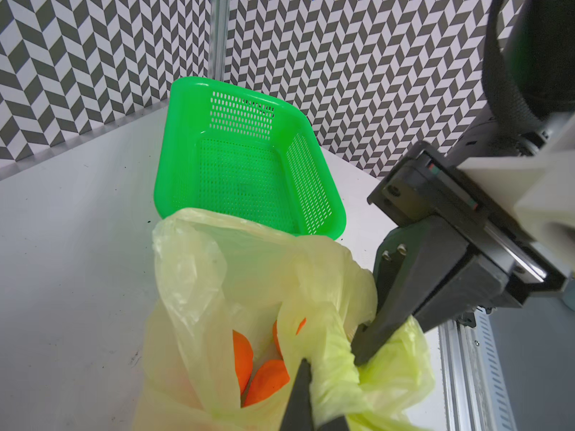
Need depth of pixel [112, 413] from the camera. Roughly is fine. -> 23cm
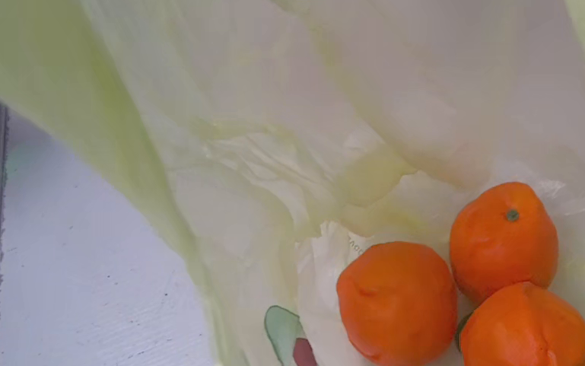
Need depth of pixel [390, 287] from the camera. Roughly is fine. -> 26cm
